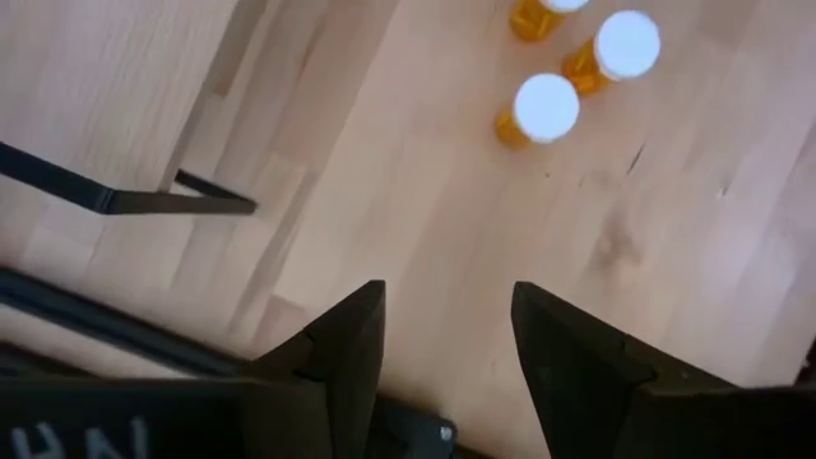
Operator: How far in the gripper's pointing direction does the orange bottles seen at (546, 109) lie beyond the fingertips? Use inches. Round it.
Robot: Approx. 7 inches
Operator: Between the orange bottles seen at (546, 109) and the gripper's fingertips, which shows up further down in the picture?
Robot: The gripper's fingertips
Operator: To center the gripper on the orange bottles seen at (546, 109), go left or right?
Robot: Right
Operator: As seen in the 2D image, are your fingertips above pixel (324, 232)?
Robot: No
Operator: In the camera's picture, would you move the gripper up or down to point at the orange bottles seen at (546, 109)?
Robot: Up
